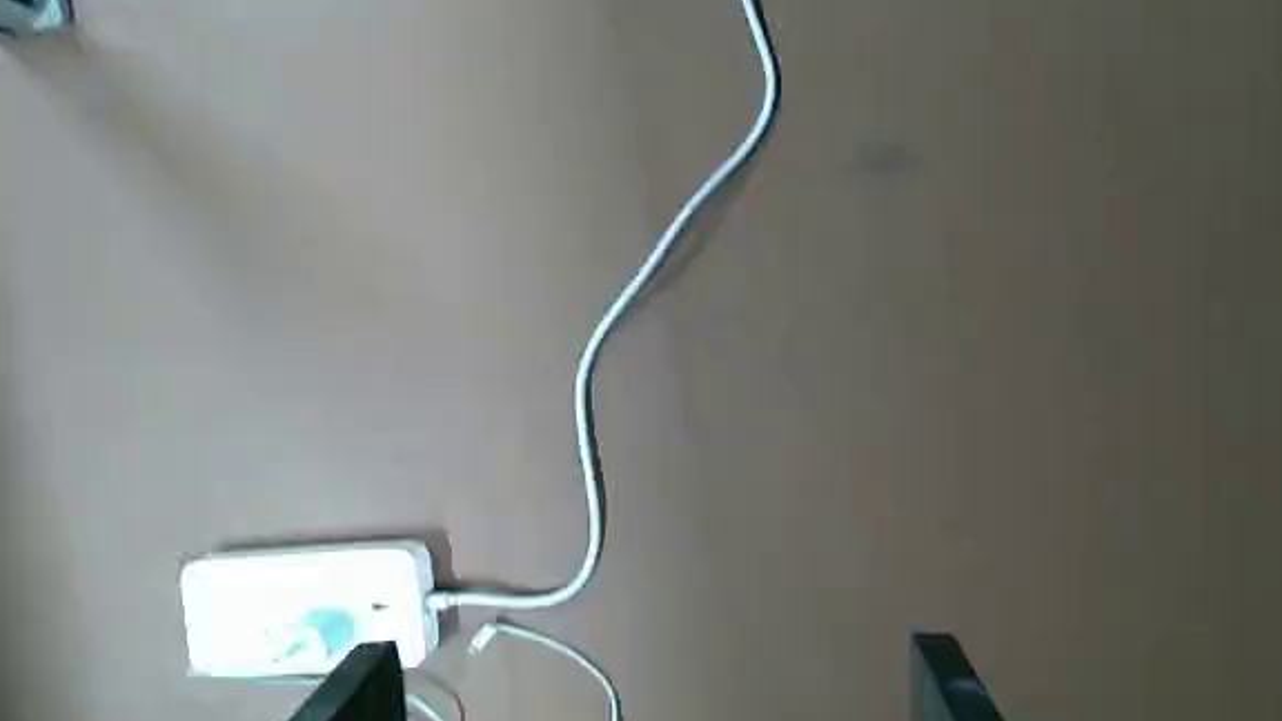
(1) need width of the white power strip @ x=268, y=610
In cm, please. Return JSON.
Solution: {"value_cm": 9.3}
